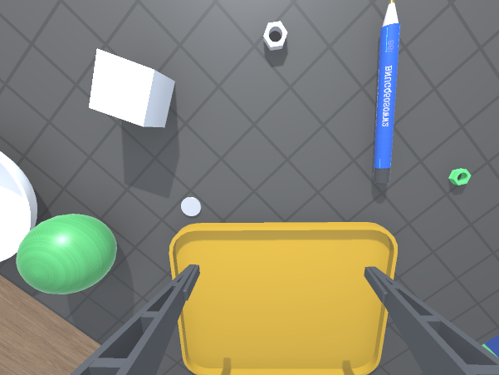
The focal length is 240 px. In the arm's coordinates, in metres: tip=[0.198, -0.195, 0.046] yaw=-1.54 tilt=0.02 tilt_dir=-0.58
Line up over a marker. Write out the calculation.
Marker: pixel (386, 95)
Spot straight below the gripper: (275, 222)
Gap right in the image ≈ 0.085 m
Gap up in the image ≈ 0.111 m
Image right, in the arm's axes = (cos(yaw), sin(yaw)) = (cos(-1.54), sin(-1.54)) = (0.031, -1.000)
Image up, in the arm's axes = (-sin(yaw), cos(yaw)) = (1.000, 0.031)
Move = gap right * image right + gap up * image up = 0.085 * (0.031, -1.000) + 0.111 * (1.000, 0.031) = (0.114, -0.082) m
Target = tip + move = (0.198, -0.195) + (0.114, -0.082) = (0.312, -0.277) m
Length of the move = sqrt(0.114^2 + (-0.082)^2) = 0.140 m
Lined up before the move (within 0.02 m)? 0.140 >= 0.02, so no
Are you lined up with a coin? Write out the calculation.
Coin: pixel (191, 206)
Spot straight below the gripper: (275, 222)
Gap right in the image ≈ -0.080 m
Gap up in the image ≈ 0.016 m
Image right, in the arm's axes = (cos(yaw), sin(yaw)) = (cos(-1.54), sin(-1.54)) = (0.031, -1.000)
Image up, in the arm's axes = (-sin(yaw), cos(yaw)) = (1.000, 0.031)
Move = gap right * image right + gap up * image up = -0.080 * (0.031, -1.000) + 0.016 * (1.000, 0.031) = (0.014, 0.080) m
Target = tip + move = (0.198, -0.195) + (0.014, 0.080) = (0.212, -0.115) m
Length of the move = sqrt(0.014^2 + 0.080^2) = 0.081 m
Lined up (within 0.02 m)? 0.081 >= 0.02, so no
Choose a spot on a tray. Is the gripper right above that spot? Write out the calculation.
Tray: pixel (282, 298)
Spot straight below the gripper: (275, 222)
Gap right in the image ≈ 0.008 m
Gap up in the image ≈ -0.085 m
Image right, in the arm's axes = (cos(yaw), sin(yaw)) = (cos(-1.54), sin(-1.54)) = (0.031, -1.000)
Image up, in the arm's axes = (-sin(yaw), cos(yaw)) = (1.000, 0.031)
Move = gap right * image right + gap up * image up = 0.008 * (0.031, -1.000) + (-0.085) * (1.000, 0.031) = (-0.085, -0.011) m
Target = tip + move = (0.198, -0.195) + (-0.085, -0.011) = (0.113, -0.206) m
Length of the move = sqrt((-0.085)^2 + (-0.011)^2) = 0.086 m
Lined up (within 0.02 m)? 0.086 >= 0.02, so no
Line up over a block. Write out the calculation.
Block: pixel (130, 91)
Spot straight below the gripper: (275, 222)
Gap right in the image ≈ -0.104 m
Gap up in the image ≈ 0.111 m
Image right, in the arm's axes = (cos(yaw), sin(yaw)) = (cos(-1.54), sin(-1.54)) = (0.031, -1.000)
Image up, in the arm's axes = (-sin(yaw), cos(yaw)) = (1.000, 0.031)
Move = gap right * image right + gap up * image up = -0.104 * (0.031, -1.000) + 0.111 * (1.000, 0.031) = (0.108, 0.107) m
Target = tip + move = (0.198, -0.195) + (0.108, 0.107) = (0.306, -0.088) m
Length of the move = sqrt(0.108^2 + 0.107^2) = 0.152 m
Lined up before the move (within 0.02 m)? 0.152 >= 0.02, so no
